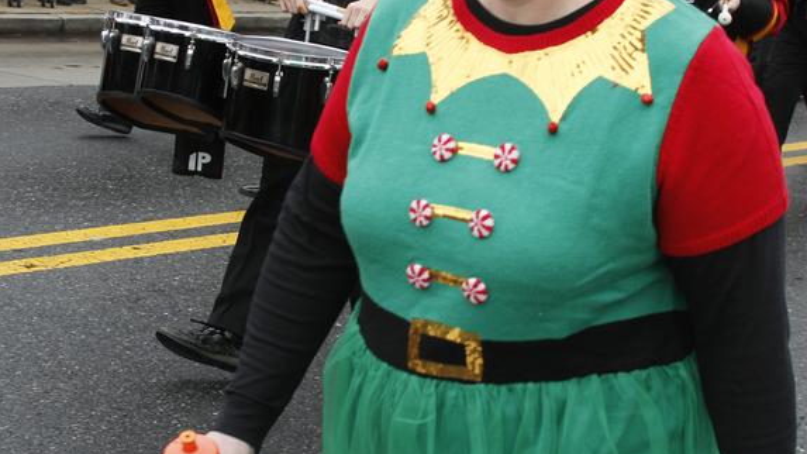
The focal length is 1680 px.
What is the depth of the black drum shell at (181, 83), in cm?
498.0
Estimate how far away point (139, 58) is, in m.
5.141
